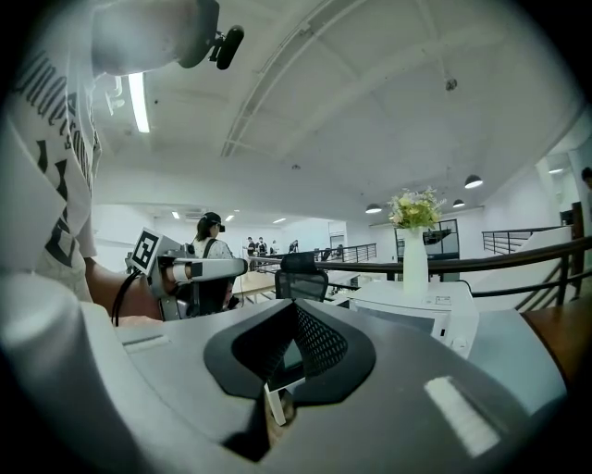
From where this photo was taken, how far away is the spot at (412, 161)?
9.6 feet
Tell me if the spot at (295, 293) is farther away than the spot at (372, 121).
no
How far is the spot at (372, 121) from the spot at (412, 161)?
6.2 feet
